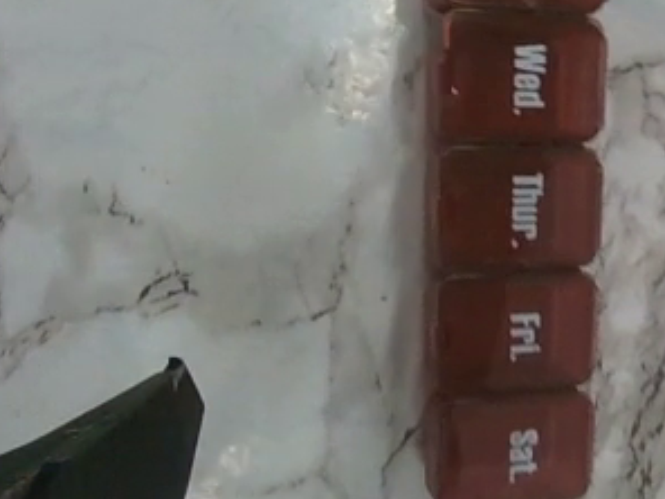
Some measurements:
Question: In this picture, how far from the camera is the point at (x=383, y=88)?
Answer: 21.0 centimetres

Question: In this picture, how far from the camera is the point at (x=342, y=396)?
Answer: 21.7 centimetres

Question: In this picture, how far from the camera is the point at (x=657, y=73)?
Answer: 21.9 centimetres

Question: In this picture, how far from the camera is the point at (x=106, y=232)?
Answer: 20.5 centimetres

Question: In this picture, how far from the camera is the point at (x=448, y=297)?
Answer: 19.4 centimetres

